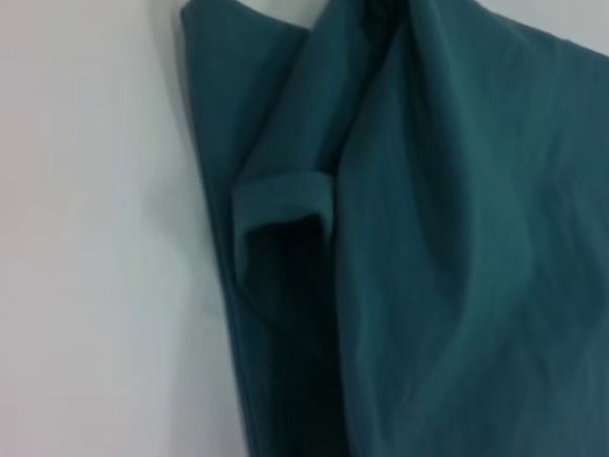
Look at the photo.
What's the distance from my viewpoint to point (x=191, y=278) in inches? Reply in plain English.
The estimated depth of point (x=191, y=278) from the camera is 7.9 inches.
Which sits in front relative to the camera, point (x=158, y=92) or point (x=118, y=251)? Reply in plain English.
For point (x=158, y=92) versus point (x=118, y=251), closer to the camera is point (x=118, y=251).
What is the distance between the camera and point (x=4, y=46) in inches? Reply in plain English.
Along the camera's viewing axis, point (x=4, y=46) is 7.7 inches out.
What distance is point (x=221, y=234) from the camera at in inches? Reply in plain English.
The z-distance from the camera to point (x=221, y=234) is 8.2 inches.
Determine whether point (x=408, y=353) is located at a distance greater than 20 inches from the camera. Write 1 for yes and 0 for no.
0
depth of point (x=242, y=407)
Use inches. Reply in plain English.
The depth of point (x=242, y=407) is 7.6 inches.
